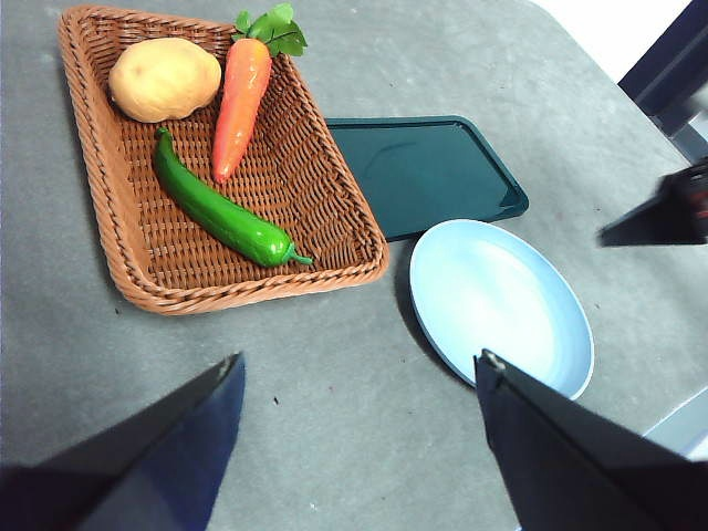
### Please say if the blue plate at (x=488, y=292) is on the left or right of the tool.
right

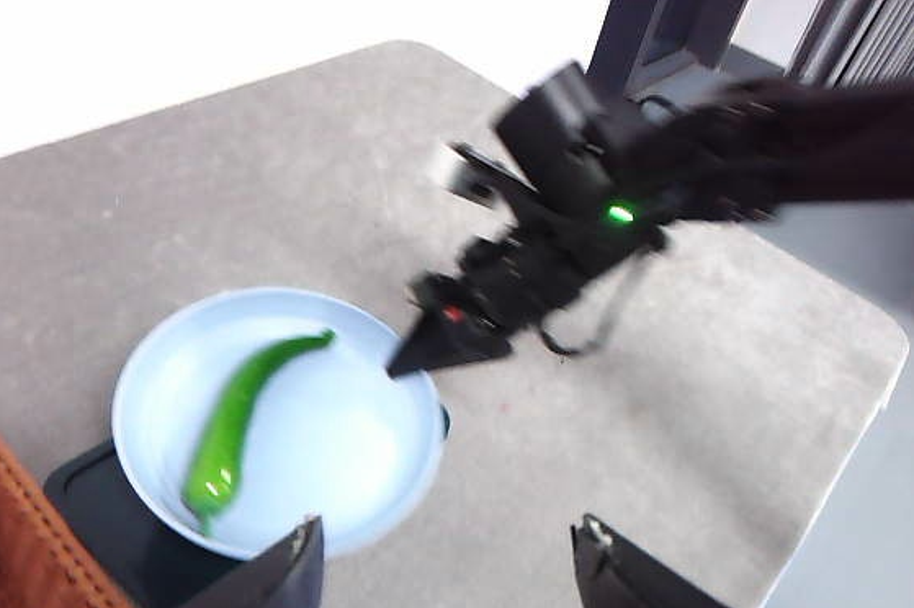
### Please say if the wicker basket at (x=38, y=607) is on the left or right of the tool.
left

